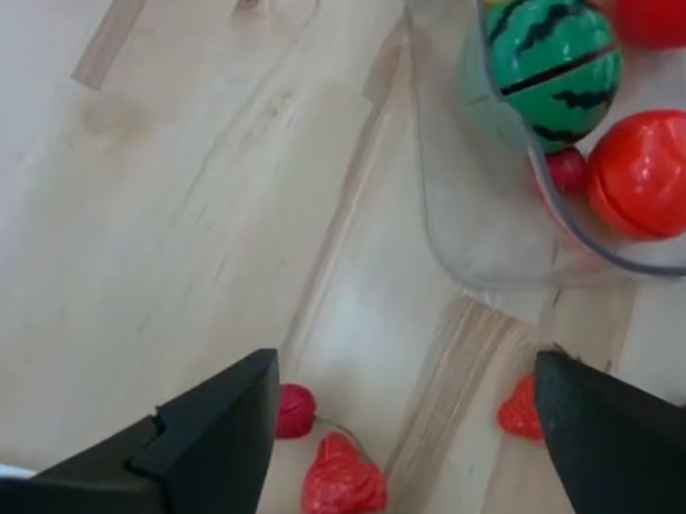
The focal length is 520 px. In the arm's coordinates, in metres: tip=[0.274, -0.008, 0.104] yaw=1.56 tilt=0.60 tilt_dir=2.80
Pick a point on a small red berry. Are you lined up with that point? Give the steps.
Small red berry: at (296, 412)
Spot straight below the gripper: (330, 383)
Error right in the picture ≈ -0.014 m
Error up in the picture ≈ -0.011 m
Picture right, in the arm's axes = (cos(yaw), sin(yaw)) = (cos(1.56), sin(1.56)) = (0.011, 1.000)
Picture up, in the arm's axes = (-sin(yaw), cos(yaw)) = (-1.000, 0.011)
Move = error right × picture right + error up × picture up = -0.014 × (0.011, 1.000) + (-0.011) × (-1.000, 0.011) = (0.011, -0.014) m
New position = tip + move = (0.274, -0.008) + (0.011, -0.014) = (0.285, -0.022) m
Length of the move = √(0.011² + (-0.014)²) = 0.018 m
Lined up (within 0.02 m)? 0.018 < 0.02, so yes
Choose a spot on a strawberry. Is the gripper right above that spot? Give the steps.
Strawberry: at (343, 481)
Spot straight below the gripper: (330, 383)
Error right in the picture ≈ 0.002 m
Error up in the picture ≈ -0.035 m
Picture right, in the arm's axes = (cos(yaw), sin(yaw)) = (cos(1.56), sin(1.56)) = (0.011, 1.000)
Picture up, in the arm's axes = (-sin(yaw), cos(yaw)) = (-1.000, 0.011)
Move = error right × picture right + error up × picture up = 0.002 × (0.011, 1.000) + (-0.035) × (-1.000, 0.011) = (0.035, 0.002) m
New position = tip + move = (0.274, -0.008) + (0.035, 0.002) = (0.309, -0.006) m
Length of the move = √(0.035² + 0.002²) = 0.035 m
Lined up (within 0.02 m)? 0.035 ≥ 0.02, so no
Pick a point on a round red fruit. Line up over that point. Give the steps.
Round red fruit: at (654, 171)
Spot straight below the gripper: (330, 383)
Error right in the picture ≈ 0.122 m
Error up in the picture ≈ 0.082 m
Picture right, in the arm's axes = (cos(yaw), sin(yaw)) = (cos(1.56), sin(1.56)) = (0.011, 1.000)
Picture up, in the arm's axes = (-sin(yaw), cos(yaw)) = (-1.000, 0.011)
Move = error right × picture right + error up × picture up = 0.122 × (0.011, 1.000) + 0.082 × (-1.000, 0.011) = (-0.081, 0.123) m
New position = tip + move = (0.274, -0.008) + (-0.081, 0.123) = (0.193, 0.115) m
Length of the move = √((-0.081)² + 0.123²) = 0.147 m
Lined up before moving (within 0.02 m)? 0.147 ≥ 0.02, so no
